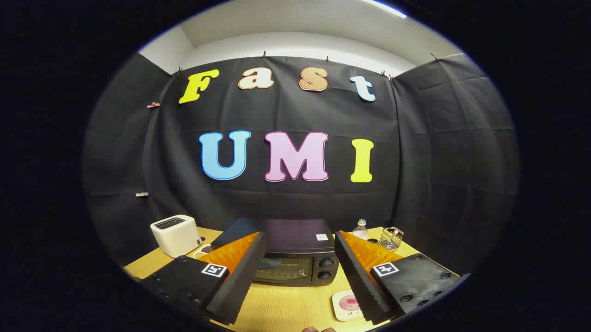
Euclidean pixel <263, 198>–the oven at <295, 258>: 563 millimetres.
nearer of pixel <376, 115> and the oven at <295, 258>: The oven at <295, 258>.
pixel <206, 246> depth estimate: 499 millimetres.
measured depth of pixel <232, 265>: 75 millimetres.
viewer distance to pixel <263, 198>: 826 millimetres.
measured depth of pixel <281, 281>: 310 millimetres.
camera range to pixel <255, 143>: 828 millimetres.
